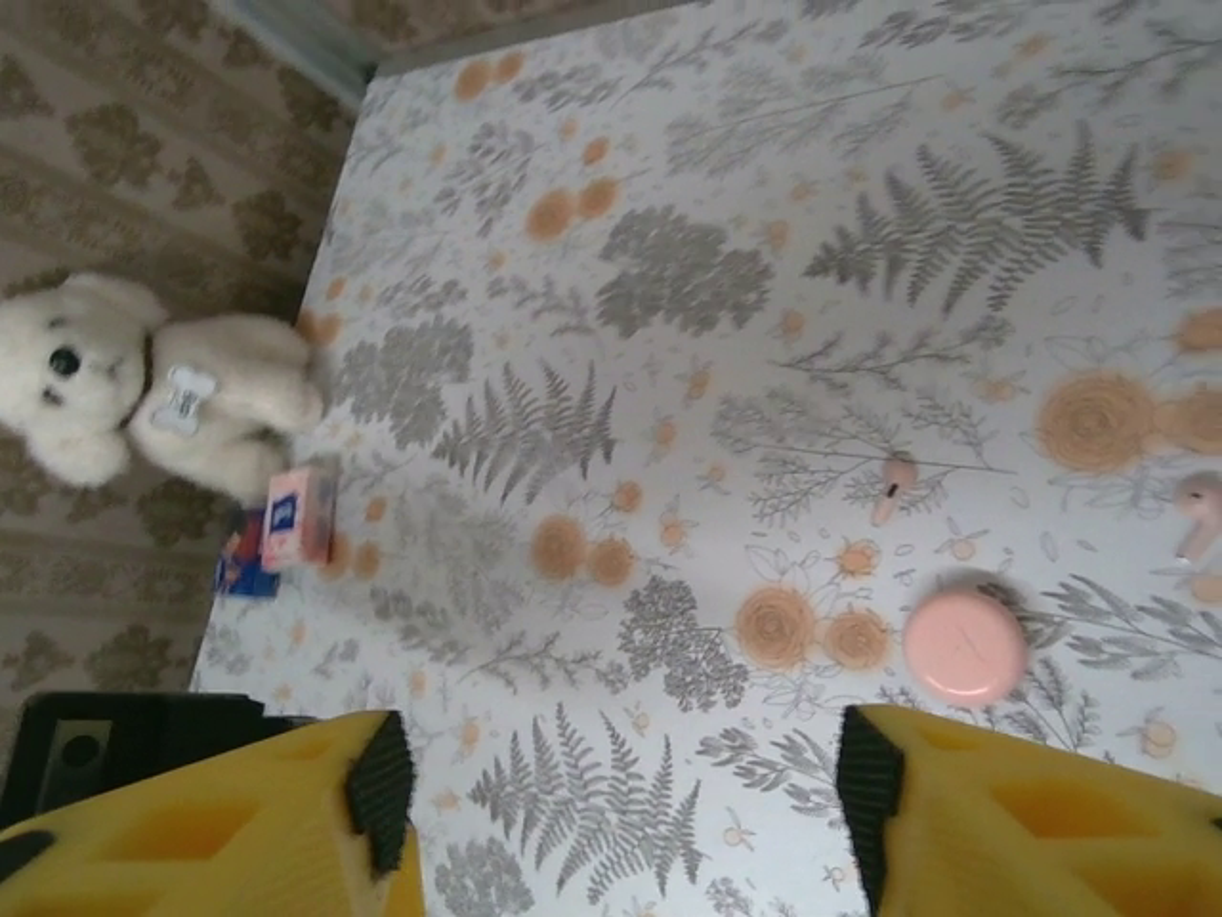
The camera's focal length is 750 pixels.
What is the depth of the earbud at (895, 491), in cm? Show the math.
True size ~ 3.0 cm
Opposite edges: (890, 516), (904, 456)
Apparent size = sqrt((904 - 890)**2 + (516 - 456)**2) = 62 px
Distance = focal length * true size / apparent size = 750 * 3.0 / 62 = 36.3 cm
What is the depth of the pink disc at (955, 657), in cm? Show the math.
True size ~ 4.7 cm
Opposite edges: (927, 686), (1005, 608)
Apparent size = sqrt((1005 - 927)**2 + (686 - 608)**2) = 110 px
Distance = focal length * true size / apparent size = 750 * 4.7 / 110 = 32.0 cm
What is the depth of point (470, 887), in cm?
44.2
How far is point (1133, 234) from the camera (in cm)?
33.2
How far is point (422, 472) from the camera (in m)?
0.54
